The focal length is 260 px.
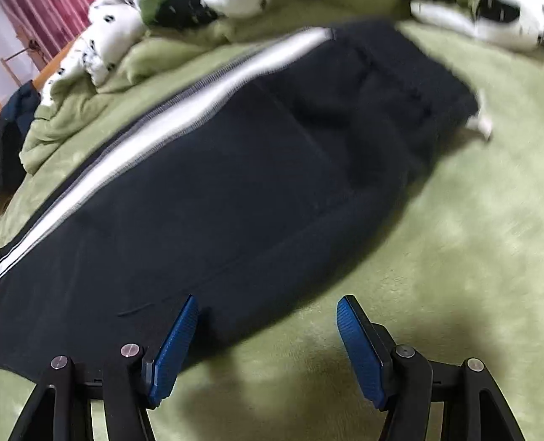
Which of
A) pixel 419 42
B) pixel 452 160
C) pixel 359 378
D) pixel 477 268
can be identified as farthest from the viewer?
pixel 419 42

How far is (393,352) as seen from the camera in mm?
67

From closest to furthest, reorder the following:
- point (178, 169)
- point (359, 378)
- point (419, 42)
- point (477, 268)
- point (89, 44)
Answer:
1. point (359, 378)
2. point (477, 268)
3. point (178, 169)
4. point (419, 42)
5. point (89, 44)

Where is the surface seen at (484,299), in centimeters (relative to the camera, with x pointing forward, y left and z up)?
(8.8, -10.1, -3.6)

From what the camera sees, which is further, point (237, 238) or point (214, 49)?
point (214, 49)

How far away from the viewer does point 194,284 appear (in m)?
0.133

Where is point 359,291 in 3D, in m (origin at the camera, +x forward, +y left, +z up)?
(0.115, -0.042, -0.034)

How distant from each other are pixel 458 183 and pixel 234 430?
0.599 ft

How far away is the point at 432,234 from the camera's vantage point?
11.7cm

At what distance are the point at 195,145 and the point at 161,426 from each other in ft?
0.638

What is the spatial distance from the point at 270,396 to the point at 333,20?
526 mm

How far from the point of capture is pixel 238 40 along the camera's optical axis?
1.373ft

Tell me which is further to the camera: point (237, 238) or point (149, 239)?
point (149, 239)

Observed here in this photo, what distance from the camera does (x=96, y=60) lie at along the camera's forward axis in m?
0.408

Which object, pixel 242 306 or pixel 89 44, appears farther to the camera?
pixel 89 44

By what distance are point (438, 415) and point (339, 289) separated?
8.1 cm

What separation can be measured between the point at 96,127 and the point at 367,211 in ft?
1.861

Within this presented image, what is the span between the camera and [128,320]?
5.27 inches

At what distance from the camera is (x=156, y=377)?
0.193ft

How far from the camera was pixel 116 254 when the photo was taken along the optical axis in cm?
16.4

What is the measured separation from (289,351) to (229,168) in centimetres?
11.7

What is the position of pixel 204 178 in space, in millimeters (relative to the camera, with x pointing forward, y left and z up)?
(170, 46, 29)
